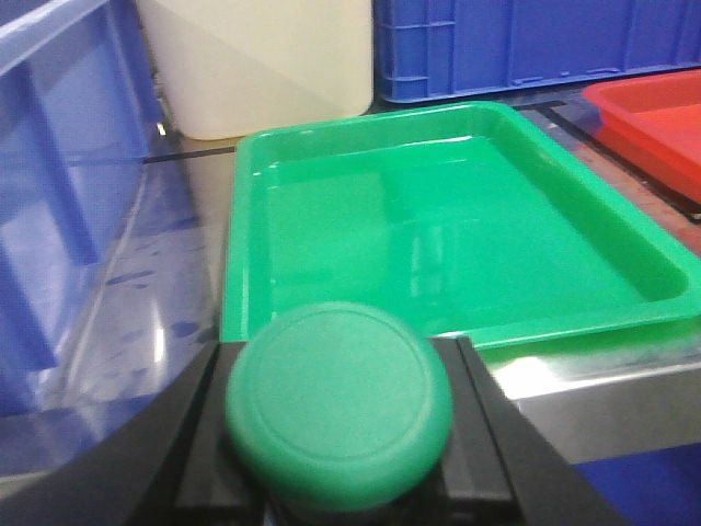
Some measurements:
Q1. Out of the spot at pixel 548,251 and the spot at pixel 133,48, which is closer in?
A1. The spot at pixel 548,251.

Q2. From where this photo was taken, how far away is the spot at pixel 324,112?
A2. Around 58.2 cm.

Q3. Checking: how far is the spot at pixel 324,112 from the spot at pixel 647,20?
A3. Around 37.5 cm.

